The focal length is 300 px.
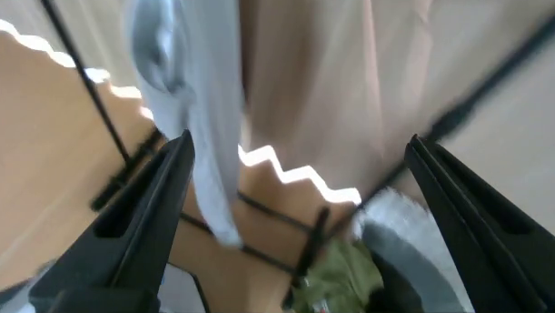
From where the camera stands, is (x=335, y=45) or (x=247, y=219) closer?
(x=335, y=45)

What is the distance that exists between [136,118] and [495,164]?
1183 millimetres

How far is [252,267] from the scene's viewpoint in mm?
978

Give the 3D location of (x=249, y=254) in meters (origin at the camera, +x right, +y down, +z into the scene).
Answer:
(-0.094, 0.330, 0.994)

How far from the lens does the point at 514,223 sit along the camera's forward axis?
0.329ft

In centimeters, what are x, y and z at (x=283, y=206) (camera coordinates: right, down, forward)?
(2.4, 18.5, 108.0)

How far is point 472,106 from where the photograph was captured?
0.630 metres

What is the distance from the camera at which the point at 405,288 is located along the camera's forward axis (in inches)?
36.29

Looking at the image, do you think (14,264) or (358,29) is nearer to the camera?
(358,29)

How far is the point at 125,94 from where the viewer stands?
1097 mm

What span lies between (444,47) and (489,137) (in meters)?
0.282

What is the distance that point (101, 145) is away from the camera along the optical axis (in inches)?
42.16

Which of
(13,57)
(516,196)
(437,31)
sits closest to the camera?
(437,31)

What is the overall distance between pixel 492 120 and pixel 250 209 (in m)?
0.759

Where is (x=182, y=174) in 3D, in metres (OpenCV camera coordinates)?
(-0.047, 0.009, 0.146)

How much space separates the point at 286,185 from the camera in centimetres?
111.7

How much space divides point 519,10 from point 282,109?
54.5 cm

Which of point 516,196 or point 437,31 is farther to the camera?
point 516,196

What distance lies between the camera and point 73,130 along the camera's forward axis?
3.534ft

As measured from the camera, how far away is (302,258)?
3.319ft

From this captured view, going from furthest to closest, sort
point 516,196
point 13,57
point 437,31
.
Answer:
point 13,57 > point 516,196 > point 437,31

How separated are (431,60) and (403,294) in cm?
71.3

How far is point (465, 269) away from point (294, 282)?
0.951 m
